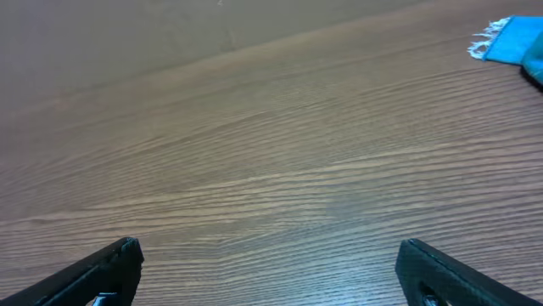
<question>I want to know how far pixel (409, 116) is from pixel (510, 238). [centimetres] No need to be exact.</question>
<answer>16 cm</answer>
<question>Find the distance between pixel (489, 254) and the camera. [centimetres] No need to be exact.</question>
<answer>20 cm</answer>
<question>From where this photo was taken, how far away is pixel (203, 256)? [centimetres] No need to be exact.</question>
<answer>26 cm</answer>
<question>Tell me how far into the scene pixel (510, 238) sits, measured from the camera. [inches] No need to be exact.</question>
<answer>8 in</answer>
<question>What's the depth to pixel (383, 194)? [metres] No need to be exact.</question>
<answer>0.26 m</answer>
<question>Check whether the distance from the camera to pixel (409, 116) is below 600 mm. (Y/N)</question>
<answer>Y</answer>
